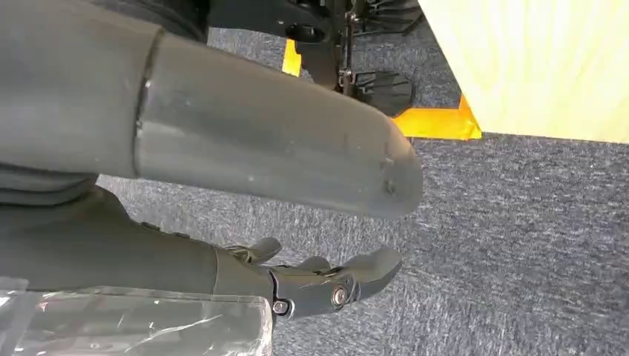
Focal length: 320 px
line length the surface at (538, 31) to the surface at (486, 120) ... 28.6 centimeters.
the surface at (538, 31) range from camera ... 25.1 centimeters.
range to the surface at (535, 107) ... 41.9 centimeters.
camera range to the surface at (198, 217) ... 100.8 centimeters.
